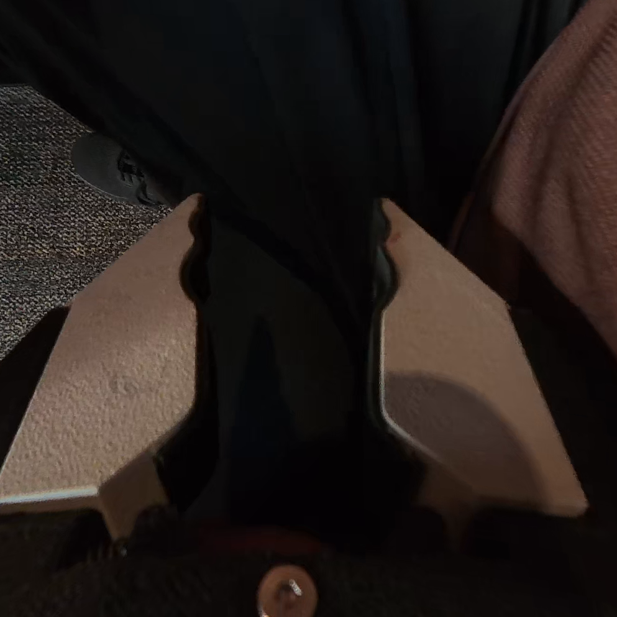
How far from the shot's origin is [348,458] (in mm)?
157

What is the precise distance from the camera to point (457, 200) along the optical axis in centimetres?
16.6

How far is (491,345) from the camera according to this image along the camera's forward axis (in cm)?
8.7

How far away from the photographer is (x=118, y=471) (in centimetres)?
6.7

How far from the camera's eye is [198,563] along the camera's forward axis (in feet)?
0.184

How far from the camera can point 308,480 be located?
0.152 meters
